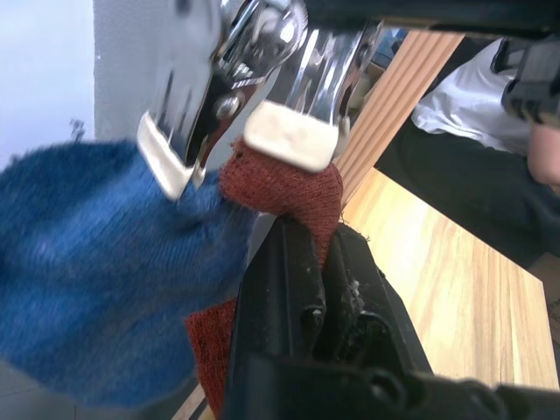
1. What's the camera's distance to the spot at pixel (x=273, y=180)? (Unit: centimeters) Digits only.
7.3
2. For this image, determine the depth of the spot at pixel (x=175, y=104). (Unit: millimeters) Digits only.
72
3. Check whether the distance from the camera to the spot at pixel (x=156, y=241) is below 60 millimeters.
No
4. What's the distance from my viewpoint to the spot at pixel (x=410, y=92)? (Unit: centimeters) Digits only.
34.4
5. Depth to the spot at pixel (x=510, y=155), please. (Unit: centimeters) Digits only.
82.0
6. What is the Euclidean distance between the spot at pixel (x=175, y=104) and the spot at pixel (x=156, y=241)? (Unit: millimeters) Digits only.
32
